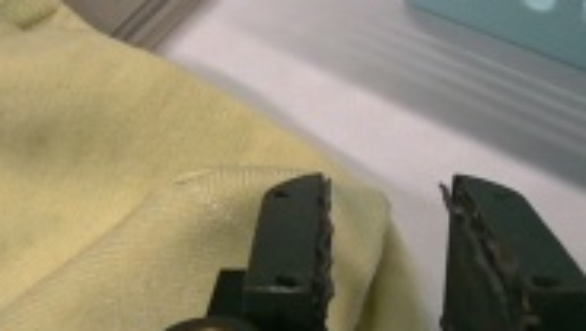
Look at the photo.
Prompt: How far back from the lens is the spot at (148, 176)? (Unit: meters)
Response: 0.156 meters, roughly.

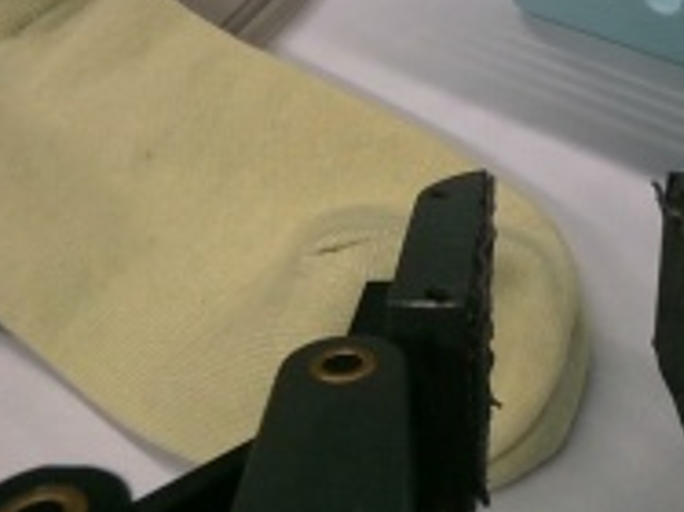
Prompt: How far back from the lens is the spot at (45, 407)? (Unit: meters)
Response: 0.174 meters, roughly.

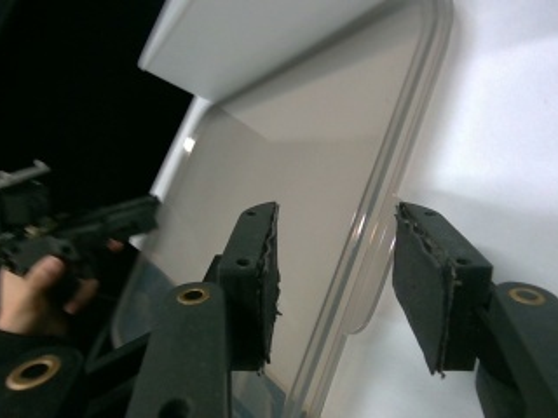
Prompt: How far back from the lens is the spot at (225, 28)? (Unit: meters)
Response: 0.240 meters, roughly.

